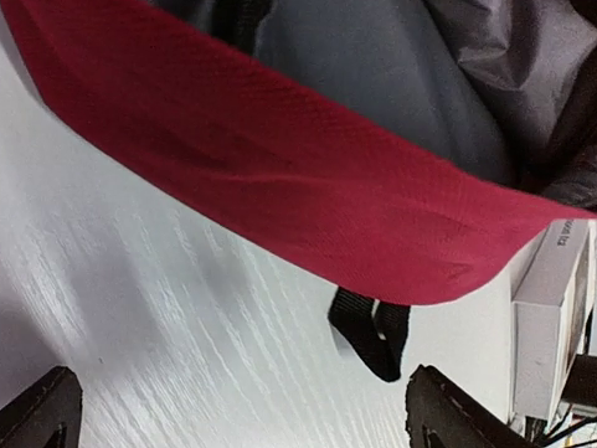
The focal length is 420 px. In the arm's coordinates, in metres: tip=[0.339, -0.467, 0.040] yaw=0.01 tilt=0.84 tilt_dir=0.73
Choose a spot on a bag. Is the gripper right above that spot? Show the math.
Bag: pixel (376, 94)
Spot straight below the gripper: (185, 357)
Offset right in the image: about 0.061 m
Offset up in the image: about 0.083 m
Image right, in the arm's axes = (cos(yaw), sin(yaw)) = (cos(0.01), sin(0.01)) = (1.000, 0.010)
Image up, in the arm's axes = (-sin(yaw), cos(yaw)) = (-0.010, 1.000)
Move = offset right * image right + offset up * image up = 0.061 * (1.000, 0.010) + 0.083 * (-0.010, 1.000) = (0.060, 0.084) m
Target = tip + move = (0.339, -0.467) + (0.060, 0.084) = (0.399, -0.383) m
Length of the move = sqrt(0.060^2 + 0.084^2) = 0.103 m
Lined up (within 0.02 m)? 0.103 >= 0.02, so no
